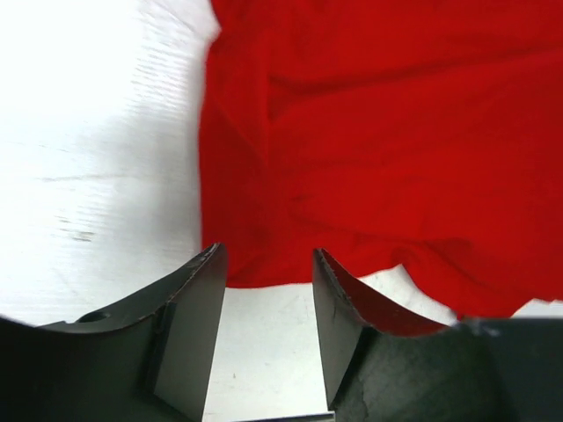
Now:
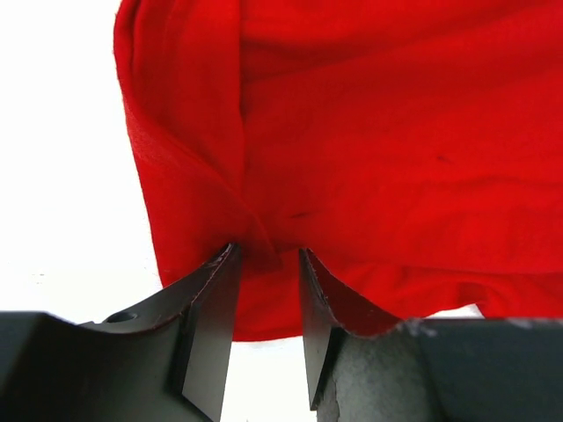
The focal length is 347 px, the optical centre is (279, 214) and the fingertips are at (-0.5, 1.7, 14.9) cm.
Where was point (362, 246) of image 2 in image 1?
[334, 220]
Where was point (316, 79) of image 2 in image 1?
[312, 108]
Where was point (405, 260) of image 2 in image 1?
[359, 230]
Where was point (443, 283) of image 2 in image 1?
[383, 249]
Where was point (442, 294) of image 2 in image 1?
[381, 256]
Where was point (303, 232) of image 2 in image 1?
[299, 209]
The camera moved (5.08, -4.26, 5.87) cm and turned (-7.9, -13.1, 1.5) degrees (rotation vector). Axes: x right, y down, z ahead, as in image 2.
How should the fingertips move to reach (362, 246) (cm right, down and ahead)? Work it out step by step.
Match in image 1: (334, 220)
Lens distortion: small
Without the rotation = (334, 220) rotated by (7.9, 13.1, -1.5) degrees = (420, 168)
Disparity in y = 168 - 246 = -78 px
Pixels from centre = 168 - 214 = -46 px
Depth = (focal length · move down - pixels from centre · move ahead) / disparity = (347 · (-4.26) - (-46) · 5.87) / (-78) = (-1478.22 - (-270.02)) / (-78) = -1208.2 / (-78) = 15.5 cm
Right of the camera = (x - centre x) · depth / focal length = (362 - 279) · 15.5 / 347 = 3.7 cm
Down from the camera = (y - centre y) · depth / focal length = (246 - 214) · 15.5 / 347 = 1.4 cm
Offset = (right, down, depth) - fingertips = (3.7, 1.4, 15.5) - (-0.5, 1.7, 14.9) = (4.2, -0.3, 0.6) cm
Would closing now pinch that exact spot? maybe
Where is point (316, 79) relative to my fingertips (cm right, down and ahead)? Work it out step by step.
Match in image 1: (312, 108)
Lens distortion: small
Without the rotation = (312, 108) rotated by (7.9, 13.1, -1.5) degrees = (396, 44)
Disparity in x = 396 - 316 = 80 px
Pixels from centre = 396 - 279 = 117 px
Depth = (focal length · move right - pixels from centre · move ahead) / disparity = (347 · 5.08 - 117 · 5.87) / 80 = (1762.76 - 686.79) / 80 = 1075.97 / 80 = 13.4 cm
Right of the camera = (x - centre x) · depth / focal length = (316 - 279) · 13.4 / 347 = 1.4 cm
Down from the camera = (y - centre y) · depth / focal length = (79 - 214) · 13.4 / 347 = -5.2 cm
Offset = (right, down, depth) - fingertips = (1.4, -5.2, 13.4) - (-0.5, 1.7, 14.9) = (1.9, -6.9, -1.5) cm
Would closing now pinch that exact spot? no
